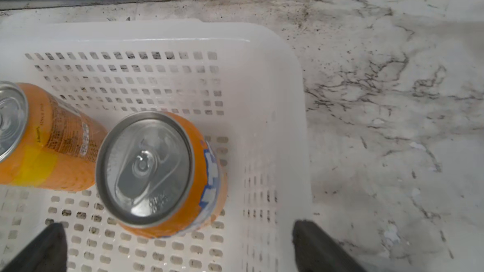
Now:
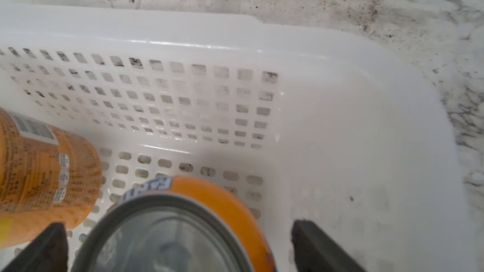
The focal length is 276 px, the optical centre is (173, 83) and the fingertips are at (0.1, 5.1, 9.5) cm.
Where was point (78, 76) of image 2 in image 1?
[92, 69]
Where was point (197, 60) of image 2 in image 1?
[167, 49]
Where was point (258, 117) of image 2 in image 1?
[214, 87]
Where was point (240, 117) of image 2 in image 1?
[203, 88]
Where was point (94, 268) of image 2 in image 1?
[110, 153]
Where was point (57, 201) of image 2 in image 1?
[82, 153]
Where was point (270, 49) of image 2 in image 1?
[209, 37]
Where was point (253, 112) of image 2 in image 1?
[210, 83]
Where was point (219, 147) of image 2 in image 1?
[194, 117]
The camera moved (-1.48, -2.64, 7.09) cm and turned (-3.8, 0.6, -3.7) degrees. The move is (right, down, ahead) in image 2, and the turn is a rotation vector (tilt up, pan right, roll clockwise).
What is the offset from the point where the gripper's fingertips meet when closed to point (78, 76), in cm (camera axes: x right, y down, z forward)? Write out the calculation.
Match in image 1: (92, 69)
Lens distortion: small
Corrected for the turn = (92, 69) rotated by (3.8, -0.6, 3.7) degrees = (90, 45)
Disparity in y = 45 - 76 = -31 px
Pixels from centre = 45 - 83 = -38 px
Depth = (focal length × move down - pixels from centre × move ahead) / disparity = (276 × (-2.64) - (-38) × 7.09) / (-31) = (-728.64 - (-269.42)) / (-31) = -459.22 / (-31) = 14.8 cm
Right of the camera = (x - centre x) × depth / focal length = (78 - 173) × 14.8 / 276 = -5.1 cm
Down from the camera = (y - centre y) × depth / focal length = (76 - 83) × 14.8 / 276 = -0.4 cm
From the fingertips = (right, down, depth) - fingertips = (-5.1, -0.4, 14.8) - (0.1, 5.1, 9.5) = (-5.2, -5.5, 5.3) cm
Between the fingers? no
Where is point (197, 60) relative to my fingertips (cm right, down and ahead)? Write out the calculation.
Match in image 1: (167, 49)
Lens distortion: small
Corrected for the turn = (167, 49) rotated by (3.8, -0.6, 3.7) degrees = (167, 30)
Disparity in x = 167 - 197 = -30 px
Pixels from centre = 167 - 173 = -6 px
Depth = (focal length × move right - pixels from centre × move ahead) / disparity = (276 × (-1.48) - (-6) × 7.09) / (-30) = (-408.48 - (-42.54)) / (-30) = -365.94 / (-30) = 12.2 cm
Right of the camera = (x - centre x) × depth / focal length = (197 - 173) × 12.2 / 276 = 1.1 cm
Down from the camera = (y - centre y) × depth / focal length = (60 - 83) × 12.2 / 276 = -1.0 cm
From the fingertips = (right, down, depth) - fingertips = (1.1, -1.0, 12.2) - (0.1, 5.1, 9.5) = (1.0, -6.1, 2.7) cm
Between the fingers? no
